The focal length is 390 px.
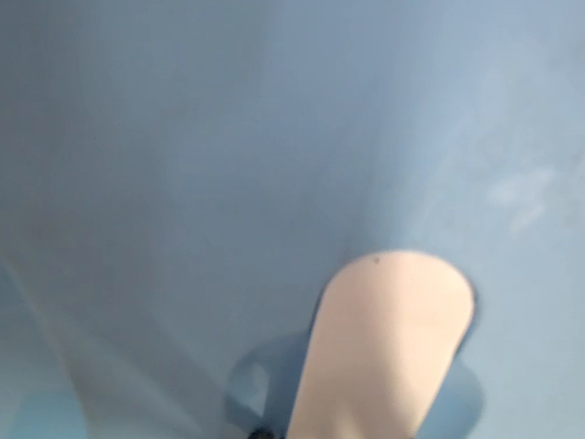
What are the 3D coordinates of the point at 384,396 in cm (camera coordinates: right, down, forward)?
(2.1, 3.7, 8.4)

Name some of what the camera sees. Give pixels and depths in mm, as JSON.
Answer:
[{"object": "blue lid", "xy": [322, 74], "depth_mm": 46}]

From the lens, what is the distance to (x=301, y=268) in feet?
0.22

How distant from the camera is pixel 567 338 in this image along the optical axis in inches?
2.74

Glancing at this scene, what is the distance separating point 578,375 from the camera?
7.5 centimetres

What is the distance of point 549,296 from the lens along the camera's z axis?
6.3 centimetres

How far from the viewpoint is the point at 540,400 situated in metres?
0.08

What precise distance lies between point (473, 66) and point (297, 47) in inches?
0.80

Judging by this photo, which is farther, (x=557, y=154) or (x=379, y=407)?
(x=379, y=407)

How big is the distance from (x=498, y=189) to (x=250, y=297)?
0.05m

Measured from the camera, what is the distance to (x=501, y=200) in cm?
5.2

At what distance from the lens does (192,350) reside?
0.09 m

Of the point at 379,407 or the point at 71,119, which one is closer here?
the point at 71,119

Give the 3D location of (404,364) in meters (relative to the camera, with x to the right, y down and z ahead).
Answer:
(0.024, 0.029, 0.080)

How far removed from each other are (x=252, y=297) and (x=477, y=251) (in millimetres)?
43

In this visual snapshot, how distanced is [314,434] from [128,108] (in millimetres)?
78

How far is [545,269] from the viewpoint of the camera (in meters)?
0.06

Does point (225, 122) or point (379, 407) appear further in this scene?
point (379, 407)
